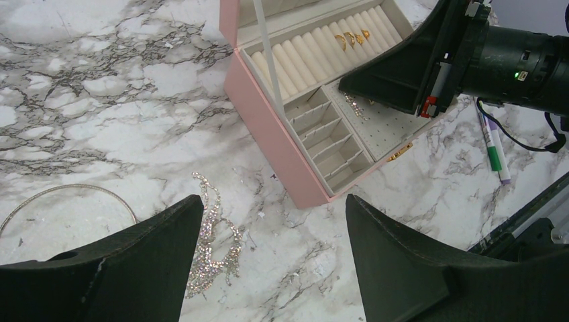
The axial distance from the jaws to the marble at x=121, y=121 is 15 cm.
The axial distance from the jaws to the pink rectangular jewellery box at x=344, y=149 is 13 cm.
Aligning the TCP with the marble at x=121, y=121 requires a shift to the left.
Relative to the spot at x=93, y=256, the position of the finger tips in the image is higher.
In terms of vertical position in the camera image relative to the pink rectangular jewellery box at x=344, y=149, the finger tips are further down.
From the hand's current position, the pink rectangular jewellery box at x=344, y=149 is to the right.
